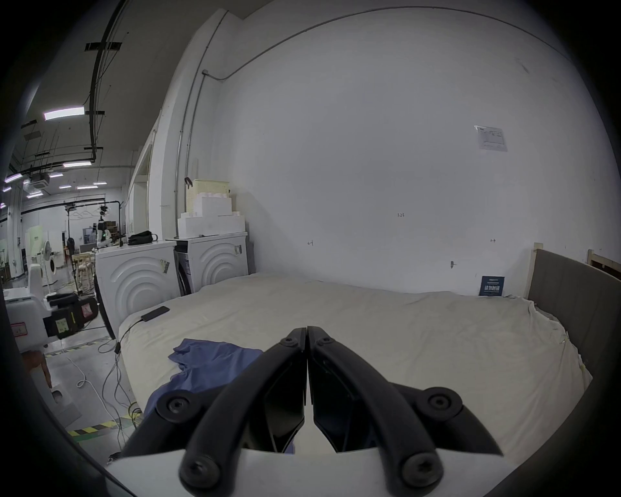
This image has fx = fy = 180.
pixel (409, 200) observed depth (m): 0.973
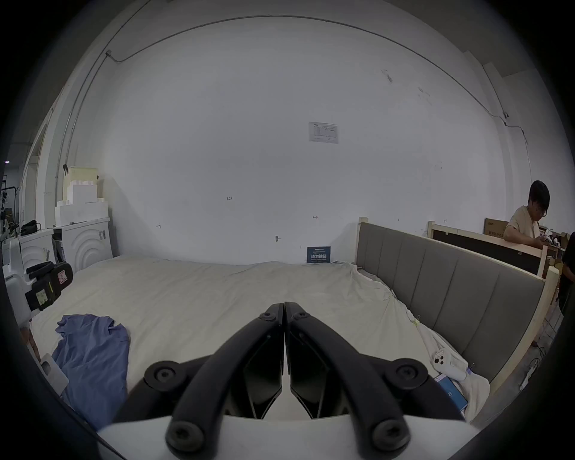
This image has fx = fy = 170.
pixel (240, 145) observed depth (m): 1.085
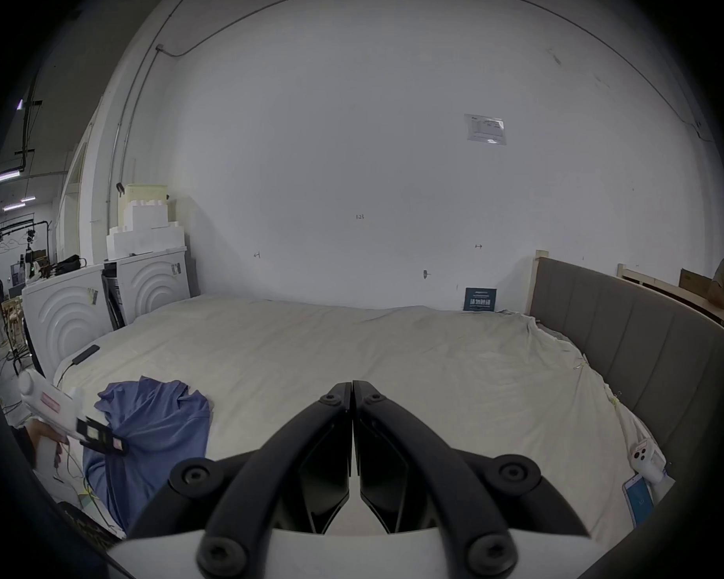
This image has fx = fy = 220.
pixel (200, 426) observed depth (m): 0.337
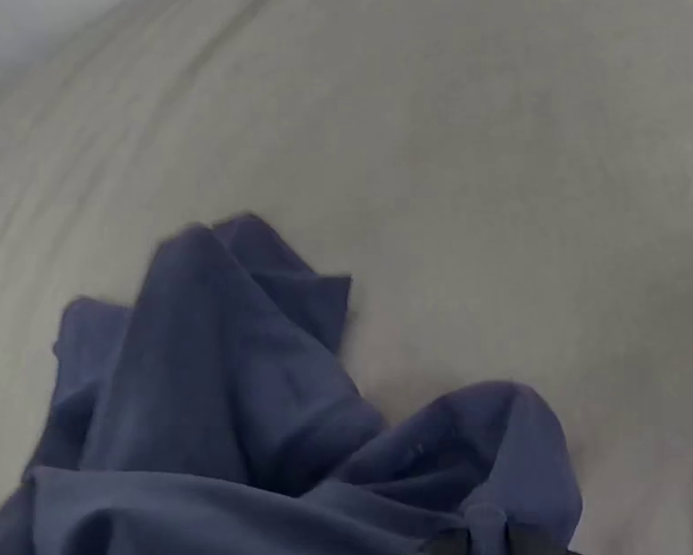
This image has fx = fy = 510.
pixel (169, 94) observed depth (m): 0.383
